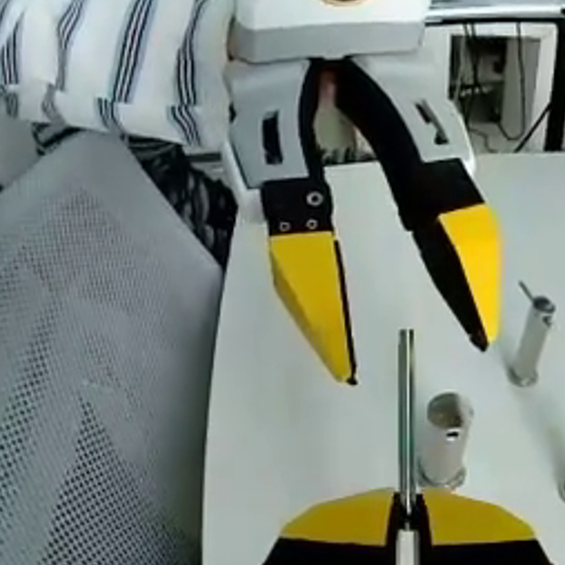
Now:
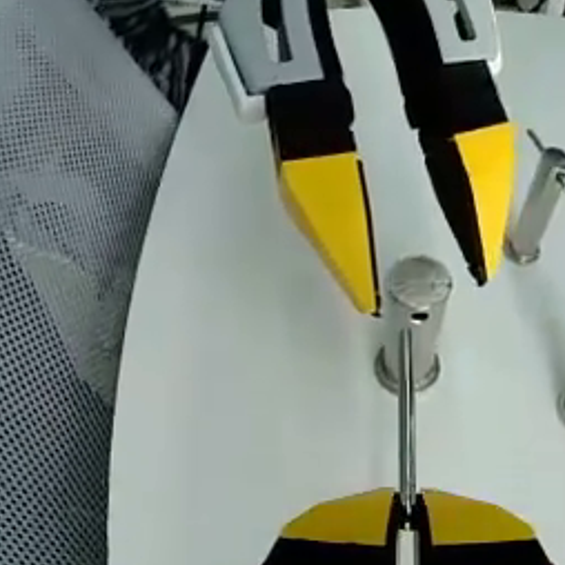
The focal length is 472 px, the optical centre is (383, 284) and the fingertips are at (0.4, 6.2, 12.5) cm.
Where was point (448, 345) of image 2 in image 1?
[470, 458]
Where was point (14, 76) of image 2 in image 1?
[87, 232]
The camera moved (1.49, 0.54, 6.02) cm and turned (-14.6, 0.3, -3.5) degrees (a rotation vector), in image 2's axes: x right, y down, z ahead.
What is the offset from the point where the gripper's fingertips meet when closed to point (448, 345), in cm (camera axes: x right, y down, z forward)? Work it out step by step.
Same point in image 1: (470, 458)
Lens distortion: too large to triangulate
Depth by eye ≈ 19.9 cm
Right of the camera = (x - centre x) × depth / focal length = (448 - 383) × 19.9 / 472 = 2.7 cm
Down from the camera = (y - centre y) × depth / focal length = (345 - 284) × 19.9 / 472 = 2.6 cm
Offset = (right, down, depth) - fingertips = (2.7, 2.6, 19.9) - (0.4, 6.2, 12.5) = (2.3, -3.6, 7.4) cm
Between the fingers? no
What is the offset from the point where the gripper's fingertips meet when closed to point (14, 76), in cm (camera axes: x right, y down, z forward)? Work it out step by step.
Same point in image 1: (87, 232)
Lens distortion: too large to triangulate
Depth by eye ≈ 17.4 cm
Right of the camera ≈ -19.6 cm
Down from the camera ≈ -11.0 cm
Offset = (right, down, depth) - fingertips = (-19.6, -11.0, 17.4) - (0.4, 6.2, 12.5) = (-20.0, -17.2, 4.9) cm
Between the fingers? no
